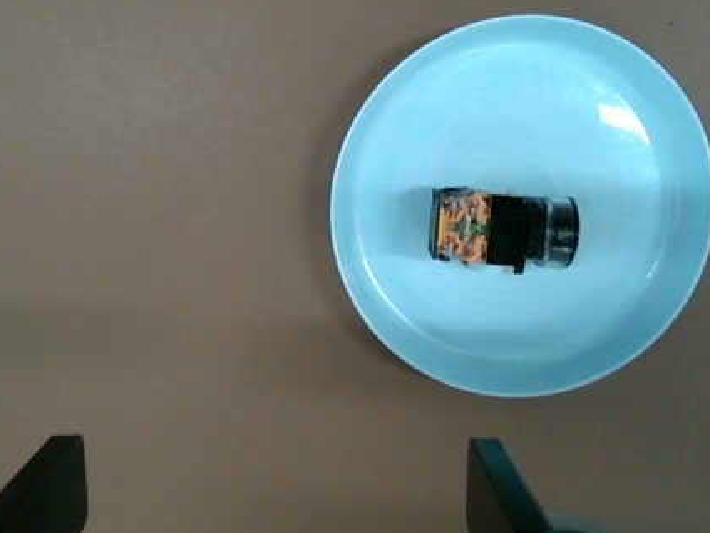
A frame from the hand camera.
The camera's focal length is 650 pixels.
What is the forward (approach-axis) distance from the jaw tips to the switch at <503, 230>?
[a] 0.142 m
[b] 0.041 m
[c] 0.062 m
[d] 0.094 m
a
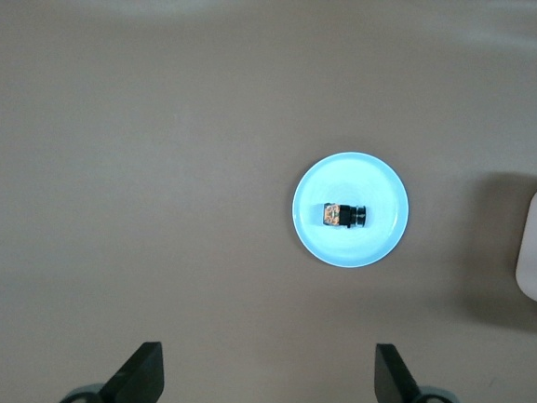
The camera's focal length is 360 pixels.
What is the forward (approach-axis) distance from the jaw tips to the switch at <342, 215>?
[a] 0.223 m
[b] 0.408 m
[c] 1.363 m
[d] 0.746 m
b
